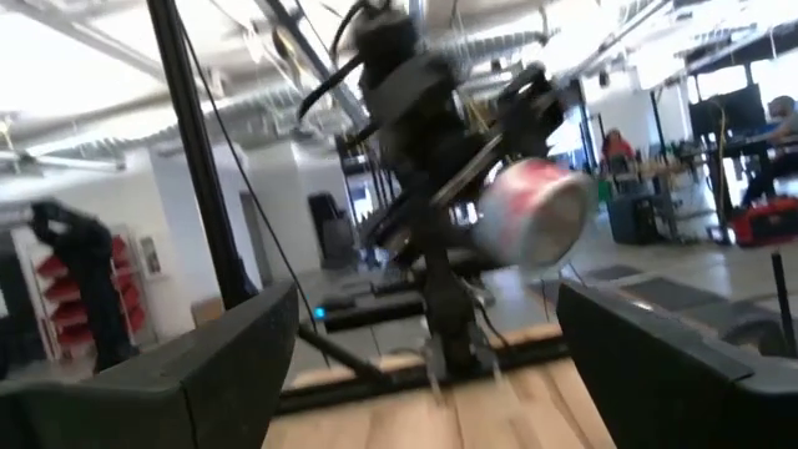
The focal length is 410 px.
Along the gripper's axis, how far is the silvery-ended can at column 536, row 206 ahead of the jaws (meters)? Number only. 0.124
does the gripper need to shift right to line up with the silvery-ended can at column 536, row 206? yes
